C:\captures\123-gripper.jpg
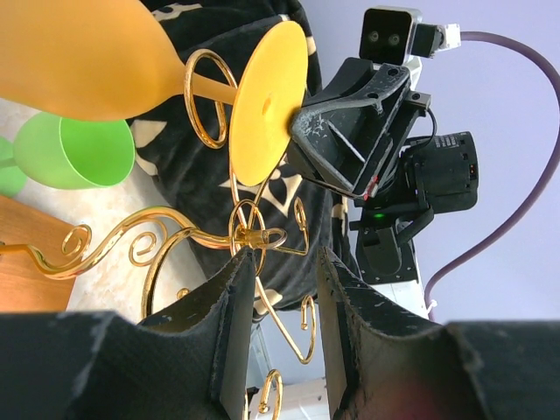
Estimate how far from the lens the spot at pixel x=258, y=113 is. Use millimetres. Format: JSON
{"estimate_mm": 148}
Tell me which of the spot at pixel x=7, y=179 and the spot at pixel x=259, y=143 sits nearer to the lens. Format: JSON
{"estimate": "spot at pixel x=259, y=143"}
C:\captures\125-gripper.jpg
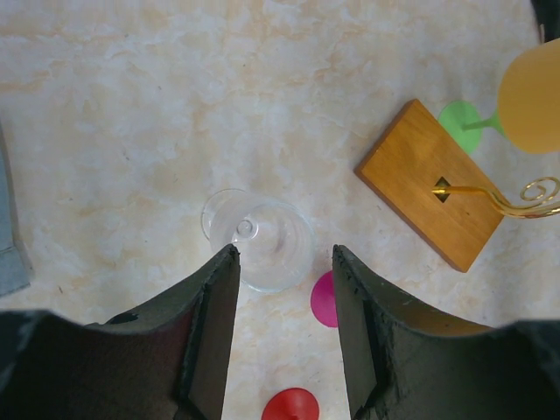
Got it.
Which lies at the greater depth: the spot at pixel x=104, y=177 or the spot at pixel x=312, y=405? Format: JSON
{"estimate": "spot at pixel x=312, y=405"}
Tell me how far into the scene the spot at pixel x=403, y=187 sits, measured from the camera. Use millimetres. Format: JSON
{"estimate_mm": 420}
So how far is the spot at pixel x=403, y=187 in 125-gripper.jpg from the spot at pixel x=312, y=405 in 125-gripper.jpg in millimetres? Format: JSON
{"estimate_mm": 292}
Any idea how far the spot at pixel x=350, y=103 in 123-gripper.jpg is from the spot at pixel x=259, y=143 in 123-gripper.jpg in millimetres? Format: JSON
{"estimate_mm": 87}
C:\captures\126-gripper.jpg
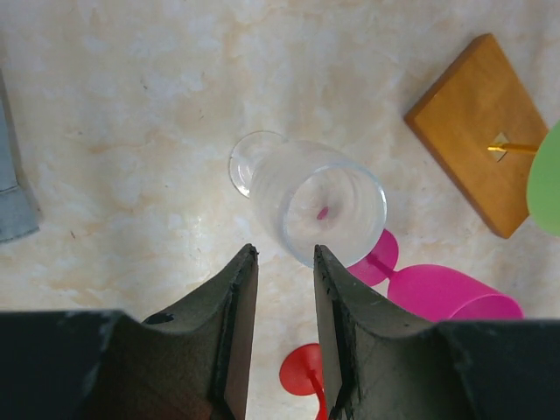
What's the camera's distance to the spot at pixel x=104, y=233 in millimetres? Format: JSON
{"estimate_mm": 313}
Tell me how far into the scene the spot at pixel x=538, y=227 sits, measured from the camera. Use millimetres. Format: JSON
{"estimate_mm": 457}
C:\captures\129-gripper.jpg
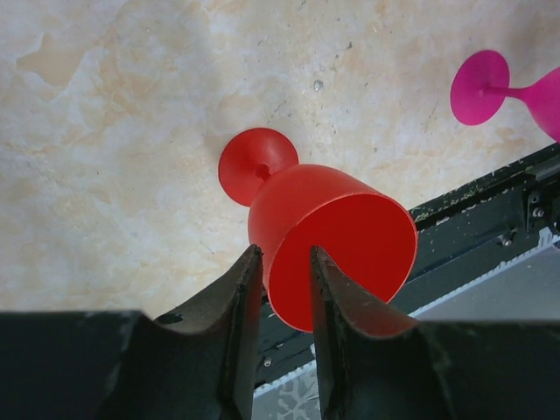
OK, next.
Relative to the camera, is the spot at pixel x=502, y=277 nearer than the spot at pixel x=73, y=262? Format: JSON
{"estimate": false}
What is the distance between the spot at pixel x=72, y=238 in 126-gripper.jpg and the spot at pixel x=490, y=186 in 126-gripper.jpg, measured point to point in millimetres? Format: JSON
{"estimate_mm": 442}
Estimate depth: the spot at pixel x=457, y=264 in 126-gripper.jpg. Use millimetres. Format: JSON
{"estimate_mm": 436}
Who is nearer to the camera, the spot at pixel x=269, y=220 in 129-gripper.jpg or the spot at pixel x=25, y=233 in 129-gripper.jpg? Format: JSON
{"estimate": "spot at pixel x=269, y=220 in 129-gripper.jpg"}
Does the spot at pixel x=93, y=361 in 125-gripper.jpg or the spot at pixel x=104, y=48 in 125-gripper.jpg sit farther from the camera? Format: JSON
{"estimate": "spot at pixel x=104, y=48 in 125-gripper.jpg"}
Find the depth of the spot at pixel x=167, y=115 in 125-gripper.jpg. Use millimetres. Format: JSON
{"estimate_mm": 357}
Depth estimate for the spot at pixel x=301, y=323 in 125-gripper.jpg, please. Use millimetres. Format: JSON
{"estimate_mm": 415}
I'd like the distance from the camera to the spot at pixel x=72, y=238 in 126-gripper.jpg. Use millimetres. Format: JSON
{"estimate_mm": 307}
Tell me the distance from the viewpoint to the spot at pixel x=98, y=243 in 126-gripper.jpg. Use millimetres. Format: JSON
{"estimate_mm": 314}
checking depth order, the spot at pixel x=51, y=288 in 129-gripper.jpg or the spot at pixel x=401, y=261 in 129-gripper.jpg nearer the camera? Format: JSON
{"estimate": "spot at pixel x=401, y=261 in 129-gripper.jpg"}
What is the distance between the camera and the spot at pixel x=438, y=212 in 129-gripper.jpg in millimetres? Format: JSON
{"estimate_mm": 403}
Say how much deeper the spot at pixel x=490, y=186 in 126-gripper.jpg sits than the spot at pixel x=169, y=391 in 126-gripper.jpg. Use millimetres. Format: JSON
{"estimate_mm": 345}
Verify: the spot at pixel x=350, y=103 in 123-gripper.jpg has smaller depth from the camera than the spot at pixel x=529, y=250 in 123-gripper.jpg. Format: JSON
{"estimate": true}
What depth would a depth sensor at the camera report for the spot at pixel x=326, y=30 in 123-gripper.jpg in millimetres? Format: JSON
{"estimate_mm": 623}
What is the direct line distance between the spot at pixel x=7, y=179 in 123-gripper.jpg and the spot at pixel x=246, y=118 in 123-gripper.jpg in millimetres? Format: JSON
{"estimate_mm": 385}
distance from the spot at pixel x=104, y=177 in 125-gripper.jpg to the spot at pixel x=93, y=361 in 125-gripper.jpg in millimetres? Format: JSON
{"estimate_mm": 342}
